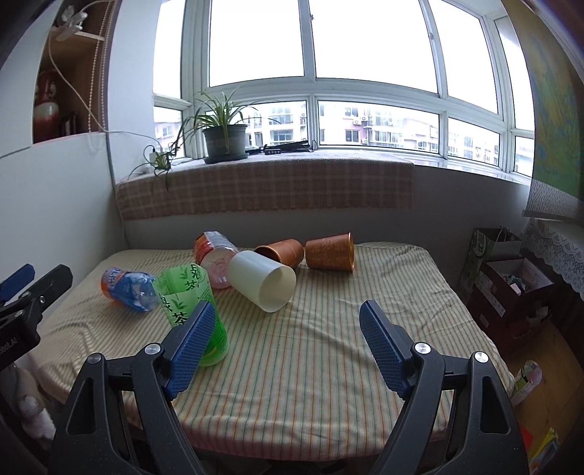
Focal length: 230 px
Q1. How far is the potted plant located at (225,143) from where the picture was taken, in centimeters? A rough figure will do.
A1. 62 cm

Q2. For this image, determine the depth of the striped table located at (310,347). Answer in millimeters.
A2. 263 mm

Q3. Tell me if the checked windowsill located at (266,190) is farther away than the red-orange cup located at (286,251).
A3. Yep

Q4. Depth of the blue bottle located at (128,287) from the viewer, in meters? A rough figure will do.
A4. 0.30 m

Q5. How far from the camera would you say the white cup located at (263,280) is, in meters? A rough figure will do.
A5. 0.29 m

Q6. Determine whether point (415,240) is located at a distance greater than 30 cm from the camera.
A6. Yep

